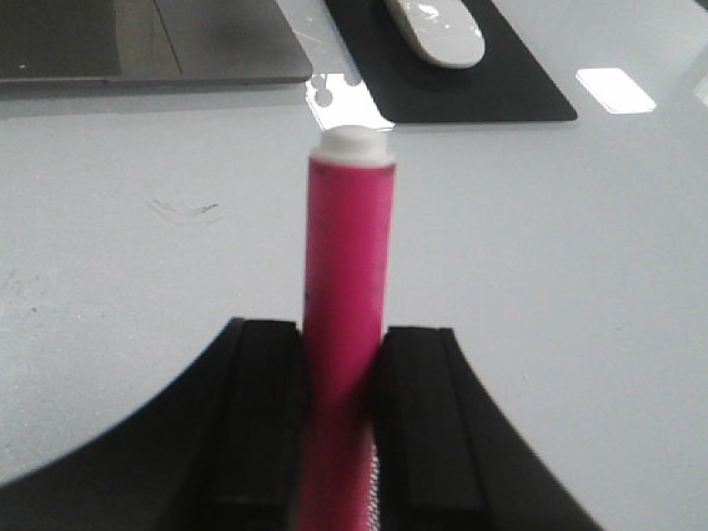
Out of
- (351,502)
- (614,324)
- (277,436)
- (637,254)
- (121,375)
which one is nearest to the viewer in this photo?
(277,436)

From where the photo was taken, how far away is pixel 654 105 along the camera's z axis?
0.504m

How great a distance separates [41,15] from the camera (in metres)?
0.342

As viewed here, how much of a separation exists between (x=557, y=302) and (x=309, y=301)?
260 millimetres

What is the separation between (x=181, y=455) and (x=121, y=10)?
0.361 m

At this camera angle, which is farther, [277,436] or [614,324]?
[614,324]

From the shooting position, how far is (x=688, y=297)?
0.370 m

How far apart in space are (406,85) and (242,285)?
207 millimetres

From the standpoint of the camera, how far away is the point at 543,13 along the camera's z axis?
55.3 cm

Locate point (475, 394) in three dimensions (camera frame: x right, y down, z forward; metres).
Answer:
(0.019, 0.020, 0.096)

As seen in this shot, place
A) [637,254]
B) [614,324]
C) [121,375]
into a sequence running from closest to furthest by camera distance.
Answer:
[121,375] < [614,324] < [637,254]

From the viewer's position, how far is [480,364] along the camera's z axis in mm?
297

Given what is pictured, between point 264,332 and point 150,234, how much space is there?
0.642ft

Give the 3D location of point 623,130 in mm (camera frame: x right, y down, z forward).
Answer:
(205, -103, 466)

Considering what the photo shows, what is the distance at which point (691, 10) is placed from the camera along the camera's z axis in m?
0.659

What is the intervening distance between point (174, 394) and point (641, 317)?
1.047 feet

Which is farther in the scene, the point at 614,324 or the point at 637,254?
the point at 637,254

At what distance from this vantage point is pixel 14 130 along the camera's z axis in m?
0.300

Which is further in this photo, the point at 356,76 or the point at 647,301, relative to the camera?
the point at 356,76

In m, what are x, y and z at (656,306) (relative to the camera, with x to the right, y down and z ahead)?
(0.172, 0.023, 0.357)

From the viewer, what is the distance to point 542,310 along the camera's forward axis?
33.0 cm

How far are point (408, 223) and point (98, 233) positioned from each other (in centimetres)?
16.0

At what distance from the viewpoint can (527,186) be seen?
39.1cm
